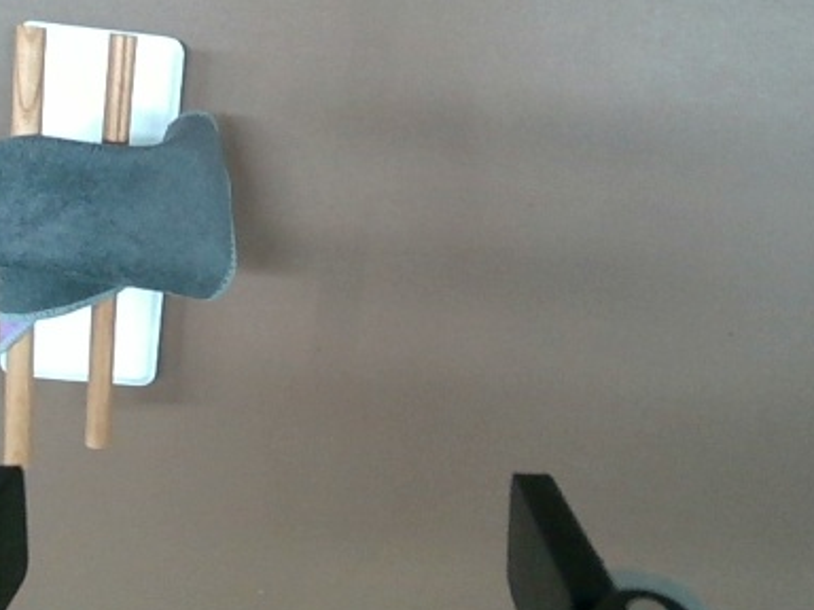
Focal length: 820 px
| the towel at (x=87, y=223) lateral displacement from the gripper axis | 10.9 cm left |
| the towel at (x=87, y=223) along-axis offset from the gripper tips | 25.4 cm |
| Gripper-view vertical move to the towel at (x=87, y=223) | Up |
